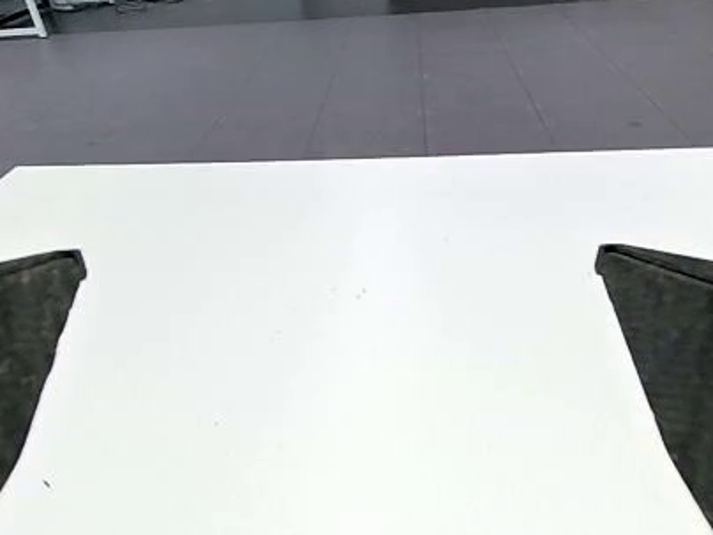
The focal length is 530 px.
Which is closer: the spot at <486, 336>, the spot at <23, 332>? Return JSON.
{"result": "spot at <23, 332>"}
Along the viewing direction, how far away is the spot at <655, 295>? I need it in cm. Round it. Return JSON.
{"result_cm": 8}
How far do you reckon the spot at <320, 322> is from the spot at <655, 295>? I need it in cm. Round it. Return JSON.
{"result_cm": 28}
Please report the distance between the lens and the spot at <320, 322>. I need it in cm. Round it. Return JSON.
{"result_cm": 35}
I'd like the distance from the camera to the spot at <454, 382>. I need it in cm. Round it. Return JSON.
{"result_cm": 30}
How far does the spot at <486, 336> sit from the spot at <454, 382>? I need it in cm. Round it. Return JSON.
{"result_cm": 4}
I want to know how far the spot at <489, 463> is from the camera. I need it in cm. Round it. Return JSON.
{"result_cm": 25}
